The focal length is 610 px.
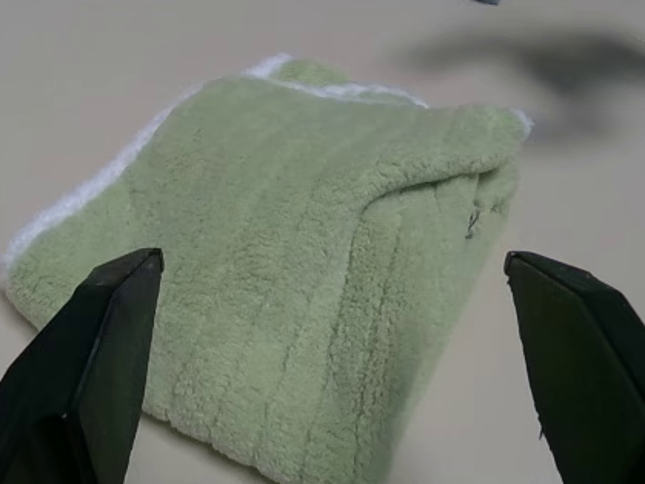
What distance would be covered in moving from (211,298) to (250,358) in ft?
0.069

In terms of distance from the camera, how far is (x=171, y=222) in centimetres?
19.4

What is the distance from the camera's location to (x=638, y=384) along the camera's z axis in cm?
8.2

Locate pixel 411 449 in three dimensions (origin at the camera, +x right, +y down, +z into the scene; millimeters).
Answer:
(26, 61, 183)

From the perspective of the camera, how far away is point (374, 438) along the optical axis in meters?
0.170

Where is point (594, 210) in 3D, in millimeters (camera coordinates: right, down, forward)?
(126, -15, 291)

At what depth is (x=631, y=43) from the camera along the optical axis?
0.454 metres

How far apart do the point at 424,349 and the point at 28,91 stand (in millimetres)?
203

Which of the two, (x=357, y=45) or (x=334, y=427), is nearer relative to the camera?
(x=334, y=427)

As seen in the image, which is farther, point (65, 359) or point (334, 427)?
point (334, 427)

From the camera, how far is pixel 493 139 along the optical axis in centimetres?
22.3

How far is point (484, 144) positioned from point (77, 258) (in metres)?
0.145

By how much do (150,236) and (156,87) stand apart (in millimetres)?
115

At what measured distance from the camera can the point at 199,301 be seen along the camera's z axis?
0.589ft

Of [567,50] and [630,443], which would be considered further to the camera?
[567,50]

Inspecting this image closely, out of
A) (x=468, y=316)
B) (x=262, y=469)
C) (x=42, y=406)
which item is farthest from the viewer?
(x=468, y=316)

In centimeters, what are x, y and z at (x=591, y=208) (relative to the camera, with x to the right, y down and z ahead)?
(12.4, -1.5, 29.0)

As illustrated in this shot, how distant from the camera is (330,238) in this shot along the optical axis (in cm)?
18.4

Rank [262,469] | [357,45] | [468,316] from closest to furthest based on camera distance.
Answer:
[262,469] < [468,316] < [357,45]

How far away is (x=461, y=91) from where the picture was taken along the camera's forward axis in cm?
34.5

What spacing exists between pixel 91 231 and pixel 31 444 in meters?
0.141

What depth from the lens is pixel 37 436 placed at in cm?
7.1

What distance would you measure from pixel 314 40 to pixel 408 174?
0.605 feet
